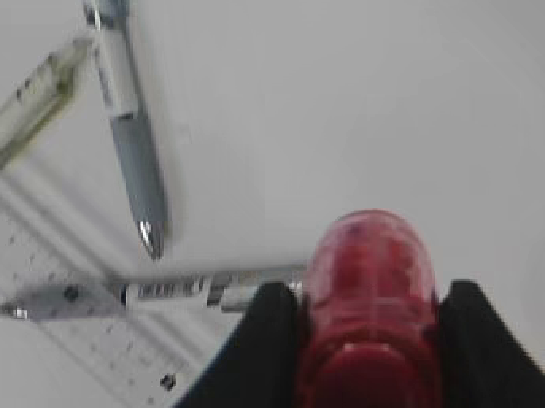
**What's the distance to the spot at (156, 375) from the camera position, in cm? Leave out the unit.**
31.9

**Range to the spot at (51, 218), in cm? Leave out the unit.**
32.4

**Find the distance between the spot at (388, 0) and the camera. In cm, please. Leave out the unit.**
27.2

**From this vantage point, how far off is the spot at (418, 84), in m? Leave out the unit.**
0.277

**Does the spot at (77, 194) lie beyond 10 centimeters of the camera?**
yes

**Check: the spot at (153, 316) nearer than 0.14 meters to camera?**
no

